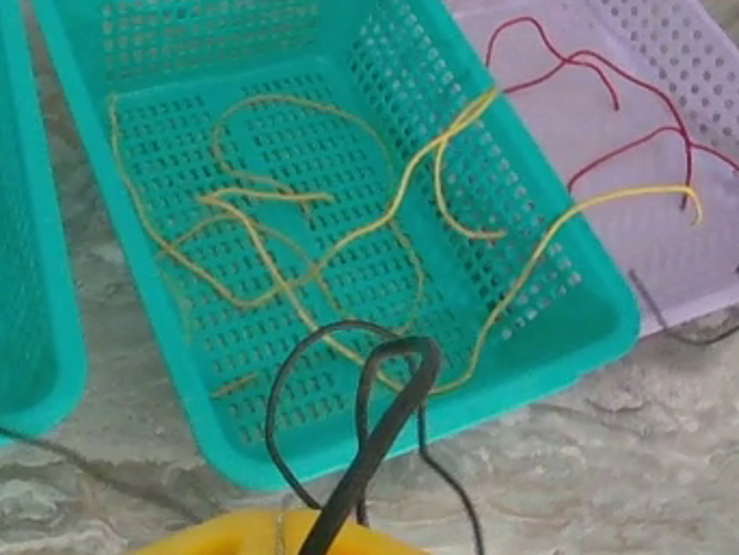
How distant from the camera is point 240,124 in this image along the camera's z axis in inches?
23.81

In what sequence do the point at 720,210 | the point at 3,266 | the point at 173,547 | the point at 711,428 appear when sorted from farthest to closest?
the point at 720,210, the point at 711,428, the point at 3,266, the point at 173,547

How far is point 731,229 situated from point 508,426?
26.8cm

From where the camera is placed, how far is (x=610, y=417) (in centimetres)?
58.0

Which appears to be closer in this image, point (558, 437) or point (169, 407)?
point (169, 407)

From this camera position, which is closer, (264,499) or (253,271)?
(264,499)

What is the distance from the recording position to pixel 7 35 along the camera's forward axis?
0.46 meters

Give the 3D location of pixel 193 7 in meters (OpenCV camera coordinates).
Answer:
(-0.121, -0.186, 0.566)

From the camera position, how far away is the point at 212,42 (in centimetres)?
59.8

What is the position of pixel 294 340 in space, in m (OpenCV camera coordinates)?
(-0.048, 0.039, 0.539)

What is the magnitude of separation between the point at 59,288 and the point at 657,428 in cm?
39.9

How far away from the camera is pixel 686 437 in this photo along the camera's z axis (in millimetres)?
591

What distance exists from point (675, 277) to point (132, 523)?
1.392 ft

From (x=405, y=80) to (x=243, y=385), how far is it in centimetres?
24.4

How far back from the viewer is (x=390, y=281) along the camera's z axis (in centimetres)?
57.5

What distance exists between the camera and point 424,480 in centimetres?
52.1

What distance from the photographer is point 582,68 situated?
0.73m
